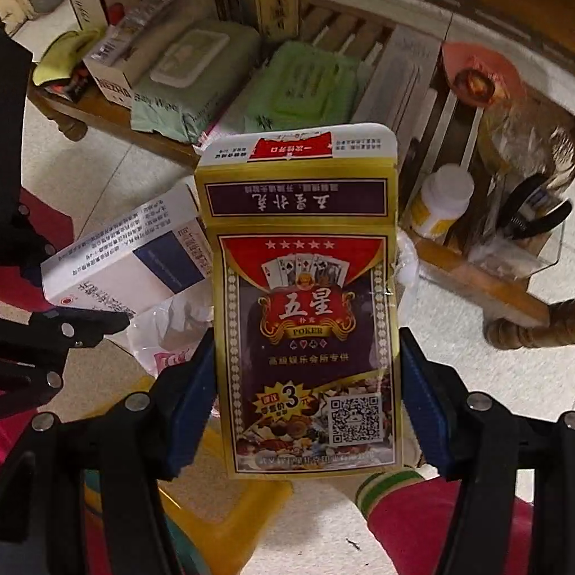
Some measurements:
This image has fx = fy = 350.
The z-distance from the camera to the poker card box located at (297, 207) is 96 millimetres.
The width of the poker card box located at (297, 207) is 57 millimetres.
